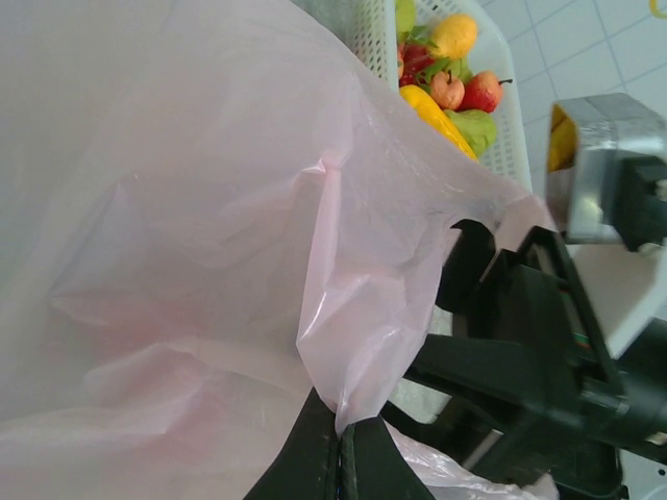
How far does the camera sit from the white basket at x=371, y=36 (centimeters)? Leave out the unit. 41.2
How far does the camera sit from the spot at x=122, y=123 (centimeters)? Leave out the unit. 27.8
How far does the camera sit from the spot at x=412, y=38 (centimeters)? Leave out the unit. 48.7
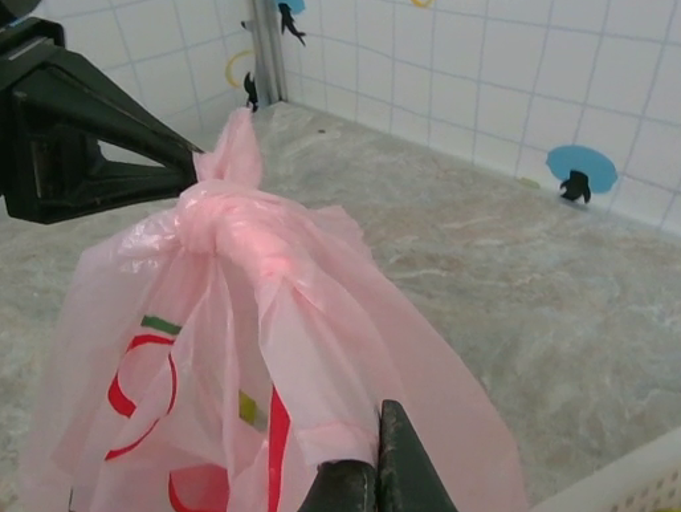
How far does the camera sit from the knot at x=239, y=212 (centimeters)? Leave out the unit. 14.0
How far does the camera sit from the spot at x=440, y=202 (centimeters)? Leave out the unit. 64.4
How far does the camera sit from the spot at x=474, y=198 (centimeters)? Leave out the unit. 64.7
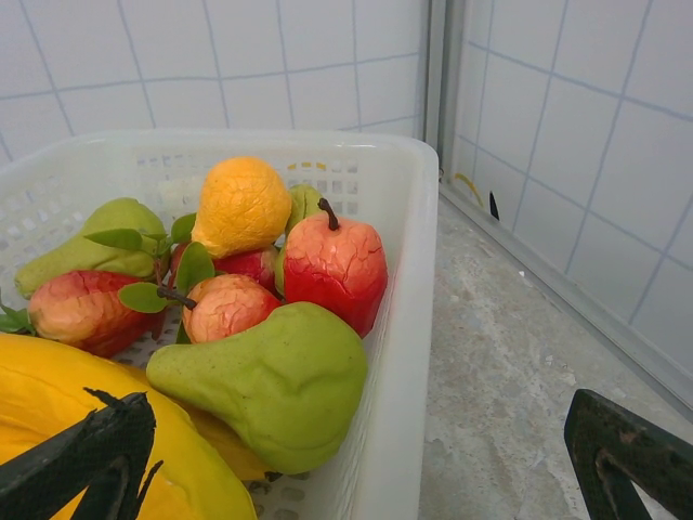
How far does the camera sit from the fake fruits at x=271, y=379 (centimeters)? Leave out the unit. 15.5
How far does the camera sit from the white basket at x=402, y=173 (centimeters)? Leave out the unit. 26.1
How far does the camera sit from the spot at x=488, y=347 (centimeters)? Leave out the unit. 26.4
